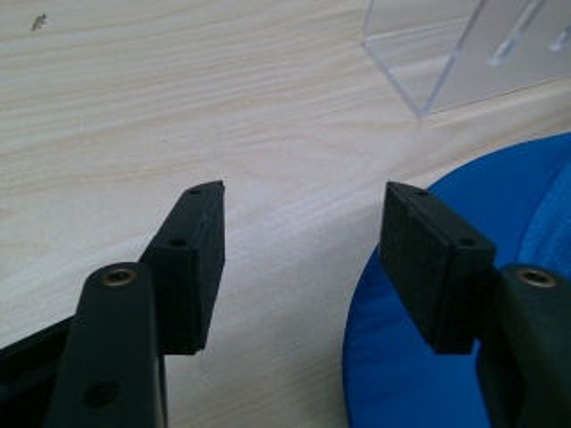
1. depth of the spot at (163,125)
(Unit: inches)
7.2 in
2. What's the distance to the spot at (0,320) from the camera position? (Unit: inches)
5.2 in
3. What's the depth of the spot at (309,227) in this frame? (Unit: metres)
0.163 m
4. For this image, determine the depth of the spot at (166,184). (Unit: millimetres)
167 mm
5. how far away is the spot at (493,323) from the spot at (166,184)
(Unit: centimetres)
13.5 cm
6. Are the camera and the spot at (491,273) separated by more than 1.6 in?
Yes
